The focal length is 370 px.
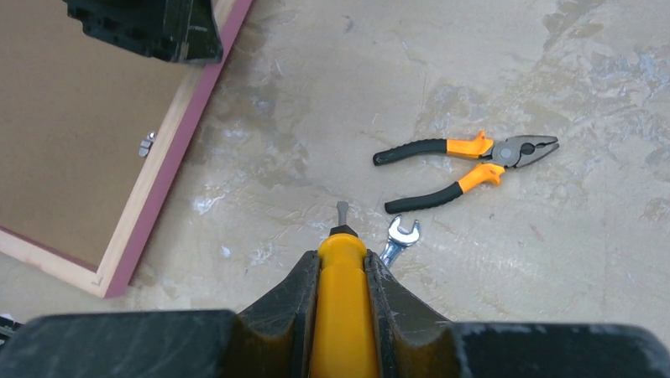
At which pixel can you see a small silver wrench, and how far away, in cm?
(399,235), 28.6 cm

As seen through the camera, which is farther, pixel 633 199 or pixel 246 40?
pixel 246 40

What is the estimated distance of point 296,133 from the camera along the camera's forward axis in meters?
0.319

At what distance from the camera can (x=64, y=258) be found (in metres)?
0.290

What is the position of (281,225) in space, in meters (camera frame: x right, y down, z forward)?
(-0.044, 0.031, 0.304)

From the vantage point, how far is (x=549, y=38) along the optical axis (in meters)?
0.306

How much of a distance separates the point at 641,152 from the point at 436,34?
19.2cm

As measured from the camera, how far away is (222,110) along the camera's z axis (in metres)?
0.333

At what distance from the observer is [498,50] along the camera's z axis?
1.015 ft

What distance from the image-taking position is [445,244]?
28.3 centimetres

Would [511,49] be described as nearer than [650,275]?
No

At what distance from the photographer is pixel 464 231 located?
283 mm

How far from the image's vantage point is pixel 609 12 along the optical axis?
0.992 ft

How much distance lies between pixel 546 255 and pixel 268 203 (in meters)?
0.225

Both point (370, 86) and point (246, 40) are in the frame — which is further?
point (246, 40)

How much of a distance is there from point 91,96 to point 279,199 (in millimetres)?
204

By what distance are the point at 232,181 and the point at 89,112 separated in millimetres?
153

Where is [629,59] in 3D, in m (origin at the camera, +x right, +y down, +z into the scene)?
(0.244, -0.108, 0.292)

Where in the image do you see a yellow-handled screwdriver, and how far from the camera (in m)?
(345, 311), 0.097 m
